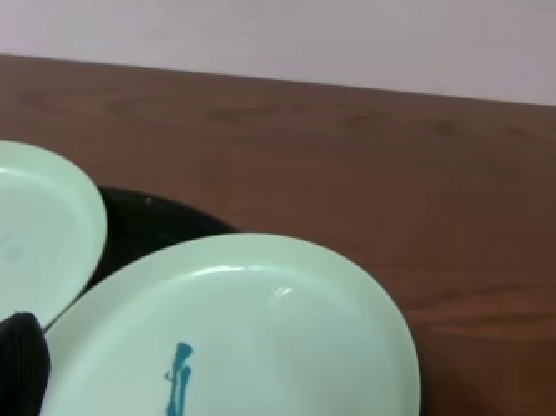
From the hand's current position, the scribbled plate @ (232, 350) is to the left.
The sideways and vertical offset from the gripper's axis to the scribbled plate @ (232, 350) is 3.4 cm to the left and 13.8 cm down.
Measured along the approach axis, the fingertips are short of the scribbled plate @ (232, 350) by 13.9 cm.
